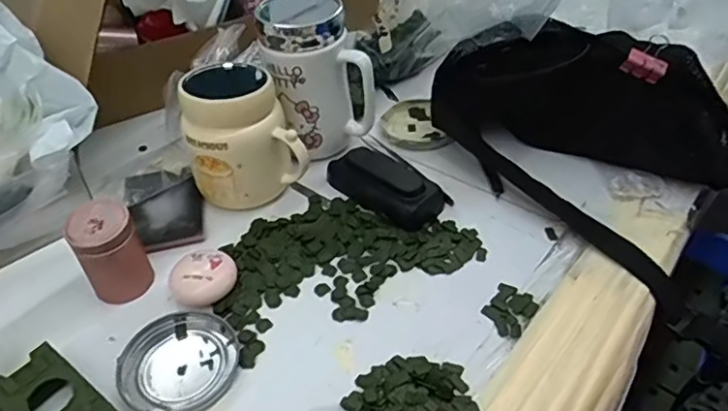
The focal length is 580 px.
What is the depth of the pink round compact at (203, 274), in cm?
44.1
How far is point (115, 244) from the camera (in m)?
0.414
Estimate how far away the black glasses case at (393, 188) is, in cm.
50.9
